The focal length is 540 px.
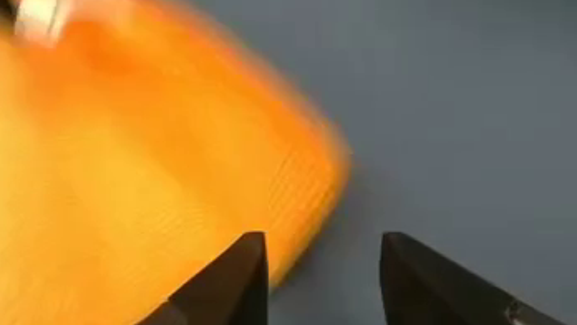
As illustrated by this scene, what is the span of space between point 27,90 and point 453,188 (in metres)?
0.149

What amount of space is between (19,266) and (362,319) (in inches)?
3.91

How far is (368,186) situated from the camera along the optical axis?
162mm

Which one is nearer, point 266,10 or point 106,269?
point 106,269

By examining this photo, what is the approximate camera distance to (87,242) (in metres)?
0.156

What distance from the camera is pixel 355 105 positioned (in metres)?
0.181

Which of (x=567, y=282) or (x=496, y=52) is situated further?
(x=496, y=52)

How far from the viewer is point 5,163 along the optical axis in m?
0.174

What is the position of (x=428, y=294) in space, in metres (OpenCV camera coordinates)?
(0.021, 0.020, 0.080)

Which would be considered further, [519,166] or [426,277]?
[519,166]

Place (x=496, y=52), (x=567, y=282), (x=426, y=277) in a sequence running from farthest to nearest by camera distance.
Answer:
(x=496, y=52)
(x=567, y=282)
(x=426, y=277)

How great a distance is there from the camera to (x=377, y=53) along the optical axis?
0.194 m

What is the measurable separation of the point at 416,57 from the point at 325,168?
0.204ft

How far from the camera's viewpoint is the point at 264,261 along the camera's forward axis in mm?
93

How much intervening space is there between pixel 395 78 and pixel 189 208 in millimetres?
83

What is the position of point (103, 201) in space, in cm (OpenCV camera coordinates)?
(-5.7, 1.2, 16.3)

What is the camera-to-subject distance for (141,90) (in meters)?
0.182

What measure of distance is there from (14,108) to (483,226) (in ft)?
0.521

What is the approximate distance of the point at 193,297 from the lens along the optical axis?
0.249ft

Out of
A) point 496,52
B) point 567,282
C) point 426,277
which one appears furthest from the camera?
point 496,52

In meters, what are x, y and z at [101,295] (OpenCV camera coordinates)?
(-0.052, 0.037, 0.147)

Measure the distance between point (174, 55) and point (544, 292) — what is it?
0.132 m

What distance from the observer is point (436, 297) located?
0.077 meters
